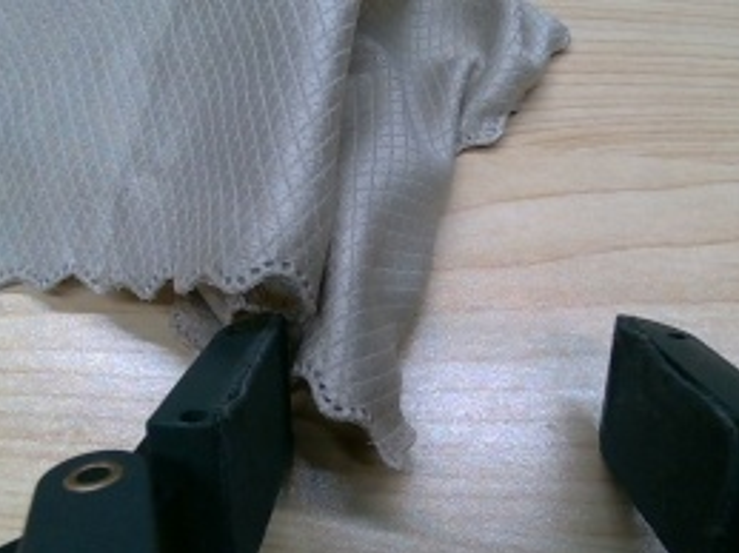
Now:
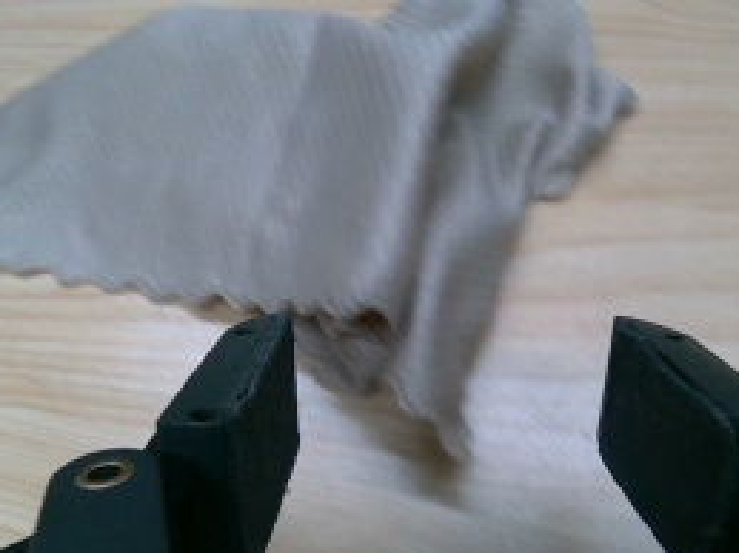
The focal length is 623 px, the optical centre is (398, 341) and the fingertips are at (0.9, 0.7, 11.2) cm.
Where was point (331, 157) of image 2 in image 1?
[215, 95]
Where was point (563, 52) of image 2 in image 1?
out of view
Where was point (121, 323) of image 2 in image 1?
out of view
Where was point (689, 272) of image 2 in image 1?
[644, 226]
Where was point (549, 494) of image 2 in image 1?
[511, 500]
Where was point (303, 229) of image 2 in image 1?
[183, 185]
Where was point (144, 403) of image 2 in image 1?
out of view
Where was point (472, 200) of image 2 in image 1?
[395, 145]
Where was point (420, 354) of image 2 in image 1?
[343, 338]
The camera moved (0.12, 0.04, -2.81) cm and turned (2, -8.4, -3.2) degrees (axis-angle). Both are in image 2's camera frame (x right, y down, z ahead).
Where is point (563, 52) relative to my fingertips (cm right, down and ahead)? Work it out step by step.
Match in image 1: out of view, so can't triangulate
Depth ≈ 19.5 cm
Right of the camera = (x - centre x) × depth / focal length = (563 - 398) × 19.5 / 623 = 5.2 cm
Down from the camera = (y - centre y) × depth / focal length = (52 - 341) × 19.5 / 623 = -9.0 cm
From the fingertips = (right, down, depth) - fingertips = (5.2, -9.0, 19.5) - (0.9, 0.7, 11.2) = (4.3, -9.7, 8.3) cm
Between the fingers? no
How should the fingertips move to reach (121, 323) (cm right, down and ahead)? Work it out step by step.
Match in image 1: out of view, so can't triangulate
Depth ≈ 15.8 cm
Right of the camera = (x - centre x) × depth / focal length = (121 - 398) × 15.8 / 623 = -7.0 cm
Down from the camera = (y - centre y) × depth / focal length = (323 - 341) × 15.8 / 623 = -0.5 cm
From the fingertips = (right, down, depth) - fingertips = (-7.0, -0.5, 15.8) - (0.9, 0.7, 11.2) = (-7.9, -1.2, 4.6) cm
Between the fingers? no
